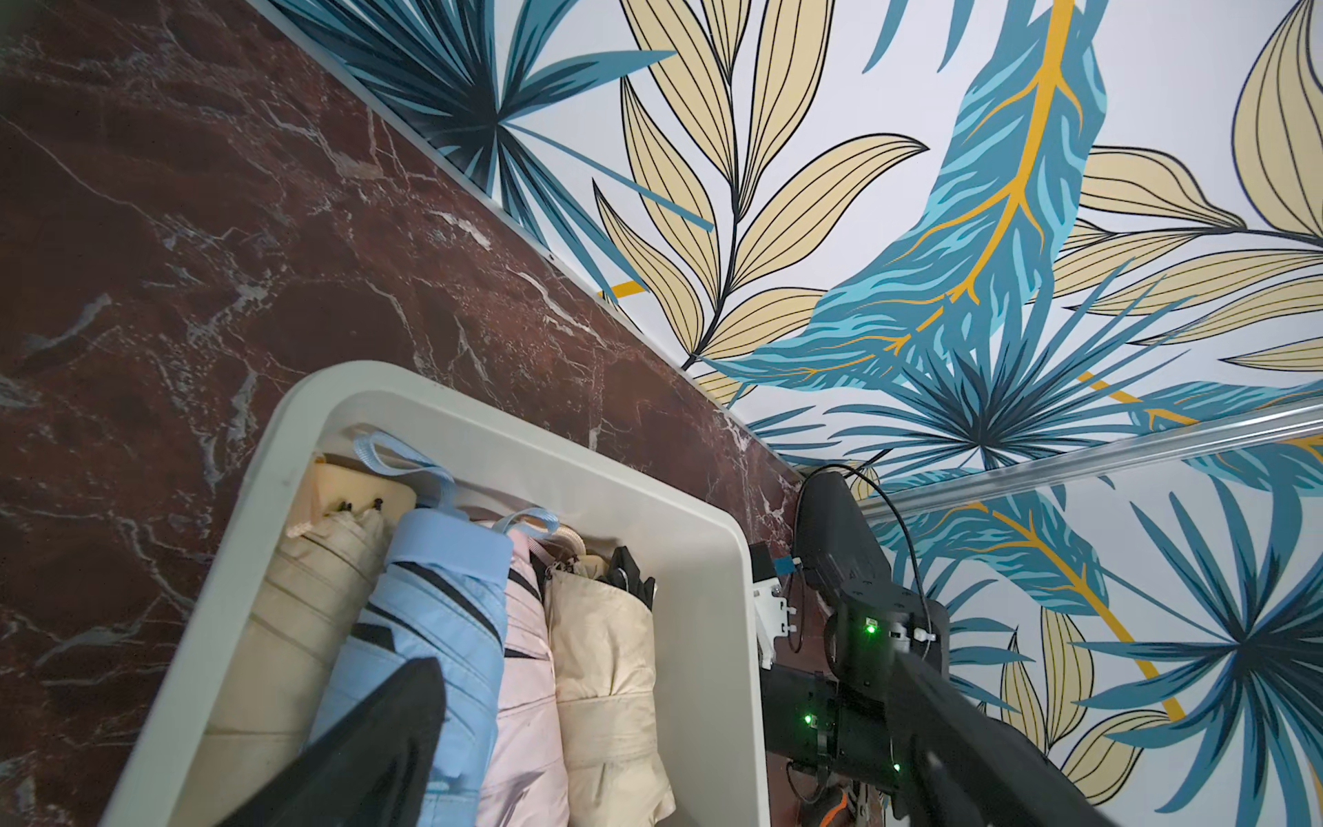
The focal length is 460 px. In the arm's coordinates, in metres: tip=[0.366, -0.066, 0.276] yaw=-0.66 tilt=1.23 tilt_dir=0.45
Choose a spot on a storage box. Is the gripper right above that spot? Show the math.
Storage box: at (517, 466)
Spot straight below the gripper: (265, 696)
Offset right in the image: about 0.044 m
Offset up in the image: about 0.098 m
Image right, in the arm's axes = (cos(yaw), sin(yaw)) = (cos(-0.66), sin(-0.66)) = (0.790, -0.613)
Image up, in the arm's axes = (-sin(yaw), cos(yaw)) = (0.613, 0.790)
Move = offset right * image right + offset up * image up = 0.044 * (0.790, -0.613) + 0.098 * (0.613, 0.790) = (0.095, 0.050) m
New position = tip + move = (0.366, -0.066) + (0.095, 0.050) = (0.461, -0.016) m
Distance to move = sqrt(0.095^2 + 0.050^2) = 0.107 m
Lined up (within 0.02 m)? 0.107 >= 0.02, so no
